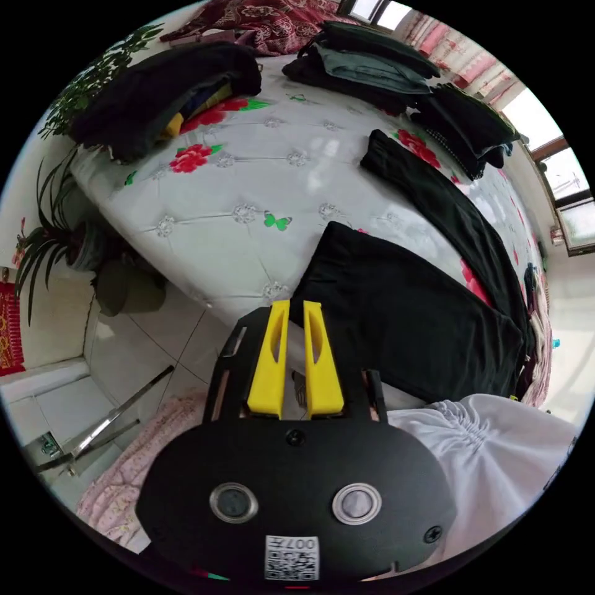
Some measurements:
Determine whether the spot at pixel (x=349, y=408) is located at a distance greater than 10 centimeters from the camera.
No

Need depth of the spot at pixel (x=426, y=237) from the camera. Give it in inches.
10.4 inches

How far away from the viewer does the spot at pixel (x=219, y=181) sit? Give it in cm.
21.5 centimeters

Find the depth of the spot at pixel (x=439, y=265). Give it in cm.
26.3 centimeters

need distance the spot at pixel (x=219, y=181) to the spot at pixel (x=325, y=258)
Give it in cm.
20.4 centimeters

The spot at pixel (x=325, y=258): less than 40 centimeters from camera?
Yes

